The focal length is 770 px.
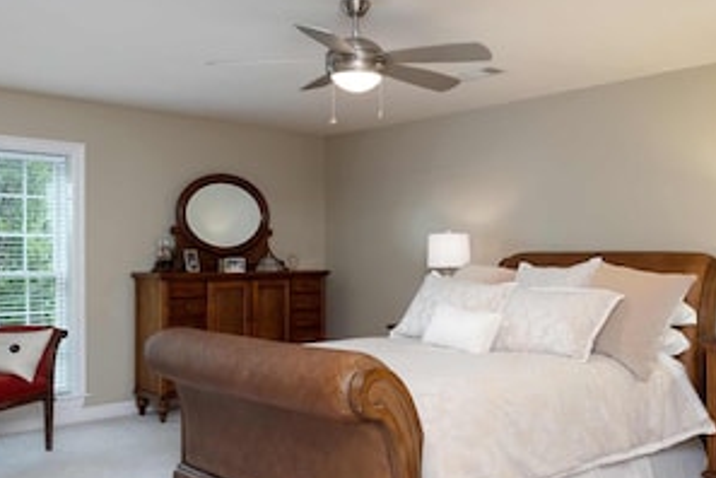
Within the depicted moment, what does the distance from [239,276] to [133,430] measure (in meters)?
1.35

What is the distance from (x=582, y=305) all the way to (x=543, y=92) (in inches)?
81.8

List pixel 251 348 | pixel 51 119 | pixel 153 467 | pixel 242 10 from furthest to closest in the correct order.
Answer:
pixel 51 119 > pixel 153 467 > pixel 242 10 > pixel 251 348

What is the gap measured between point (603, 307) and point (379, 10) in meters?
1.79

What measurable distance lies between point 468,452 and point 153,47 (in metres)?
2.91

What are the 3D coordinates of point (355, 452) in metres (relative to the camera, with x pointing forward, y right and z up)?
(2.74, 0.00, -0.76)

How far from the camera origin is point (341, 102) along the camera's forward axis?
5779 millimetres

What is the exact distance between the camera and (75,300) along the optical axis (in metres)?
5.98

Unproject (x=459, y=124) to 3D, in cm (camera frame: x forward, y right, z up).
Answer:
(602, 82, 90)

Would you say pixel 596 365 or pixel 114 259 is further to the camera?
pixel 114 259

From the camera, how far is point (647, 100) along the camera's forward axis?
185 inches

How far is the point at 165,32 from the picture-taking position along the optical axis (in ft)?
13.6

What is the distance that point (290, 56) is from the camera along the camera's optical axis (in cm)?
452

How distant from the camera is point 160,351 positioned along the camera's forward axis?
11.9ft

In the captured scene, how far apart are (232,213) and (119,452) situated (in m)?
2.29

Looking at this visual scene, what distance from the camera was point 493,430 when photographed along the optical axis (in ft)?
9.36

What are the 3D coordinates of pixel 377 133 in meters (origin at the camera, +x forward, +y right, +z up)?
(6.81, 0.19, 0.92)

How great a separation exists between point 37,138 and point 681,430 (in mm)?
4708

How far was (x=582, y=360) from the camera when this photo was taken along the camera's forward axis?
138 inches

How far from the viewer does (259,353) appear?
3012mm

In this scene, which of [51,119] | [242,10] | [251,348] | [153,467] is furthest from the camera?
[51,119]

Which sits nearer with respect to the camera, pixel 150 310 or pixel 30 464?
pixel 30 464
